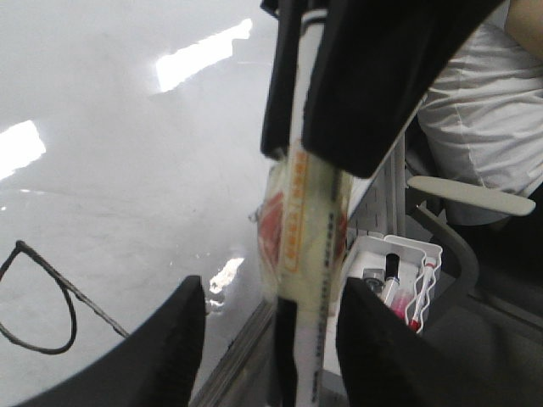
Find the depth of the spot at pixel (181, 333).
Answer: 84 mm
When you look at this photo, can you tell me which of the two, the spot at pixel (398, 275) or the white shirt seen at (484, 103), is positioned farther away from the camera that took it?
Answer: the white shirt seen at (484, 103)
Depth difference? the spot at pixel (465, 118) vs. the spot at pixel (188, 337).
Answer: 633 mm
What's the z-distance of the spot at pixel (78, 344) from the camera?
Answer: 194 mm
